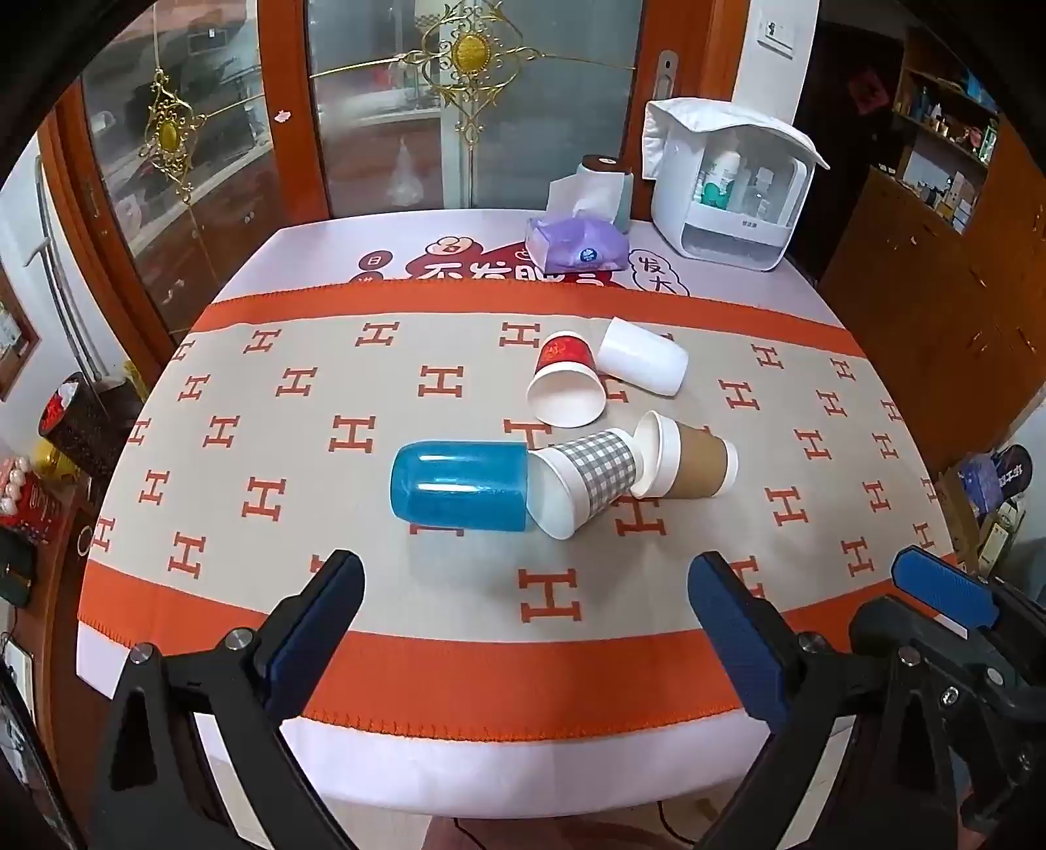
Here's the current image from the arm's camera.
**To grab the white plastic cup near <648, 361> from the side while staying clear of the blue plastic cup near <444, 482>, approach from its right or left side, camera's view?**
right

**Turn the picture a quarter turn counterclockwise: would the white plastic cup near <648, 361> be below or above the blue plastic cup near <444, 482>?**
above

